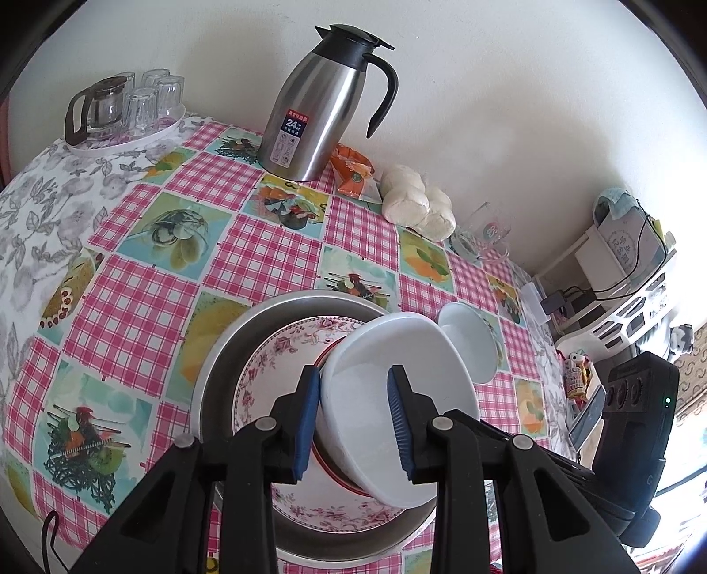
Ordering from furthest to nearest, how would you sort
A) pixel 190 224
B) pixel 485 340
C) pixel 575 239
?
pixel 575 239, pixel 485 340, pixel 190 224

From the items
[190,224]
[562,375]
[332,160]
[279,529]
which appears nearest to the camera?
[279,529]

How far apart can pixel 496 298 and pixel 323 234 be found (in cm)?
38.6

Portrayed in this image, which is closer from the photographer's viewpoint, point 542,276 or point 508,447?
point 508,447

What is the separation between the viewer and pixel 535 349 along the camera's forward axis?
0.512 meters

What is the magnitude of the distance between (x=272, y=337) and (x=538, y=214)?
76.2 cm

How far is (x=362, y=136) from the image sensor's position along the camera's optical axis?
0.497 metres

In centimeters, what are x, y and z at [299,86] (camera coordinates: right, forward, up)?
(-7.6, 29.2, 31.2)

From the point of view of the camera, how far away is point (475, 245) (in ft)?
1.732

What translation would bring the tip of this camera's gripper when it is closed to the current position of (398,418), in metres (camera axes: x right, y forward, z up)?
(0.017, -0.038, -0.007)

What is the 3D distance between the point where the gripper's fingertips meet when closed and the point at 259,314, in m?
0.104

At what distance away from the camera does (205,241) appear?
0.921 feet

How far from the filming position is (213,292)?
255 mm

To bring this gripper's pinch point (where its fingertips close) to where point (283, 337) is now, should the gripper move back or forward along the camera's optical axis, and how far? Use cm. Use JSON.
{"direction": "forward", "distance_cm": 7.6}

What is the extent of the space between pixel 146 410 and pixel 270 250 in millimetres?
230

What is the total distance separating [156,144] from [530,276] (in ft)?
3.552

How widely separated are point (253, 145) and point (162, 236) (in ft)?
0.924

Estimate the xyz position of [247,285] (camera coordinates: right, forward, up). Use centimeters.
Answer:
(-11.4, 28.0, 2.1)

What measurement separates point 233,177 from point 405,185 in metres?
0.287

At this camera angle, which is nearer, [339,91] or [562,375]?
[339,91]

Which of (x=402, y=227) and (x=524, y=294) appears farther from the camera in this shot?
(x=524, y=294)

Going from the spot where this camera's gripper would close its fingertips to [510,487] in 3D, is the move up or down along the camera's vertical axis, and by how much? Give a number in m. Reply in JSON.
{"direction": "down", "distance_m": 0.017}

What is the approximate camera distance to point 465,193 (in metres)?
0.589

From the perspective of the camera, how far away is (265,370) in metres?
0.197

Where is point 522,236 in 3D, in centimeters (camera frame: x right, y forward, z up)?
(50.2, 66.9, 19.8)

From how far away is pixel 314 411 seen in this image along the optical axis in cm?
9.6

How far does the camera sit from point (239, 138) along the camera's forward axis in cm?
41.5
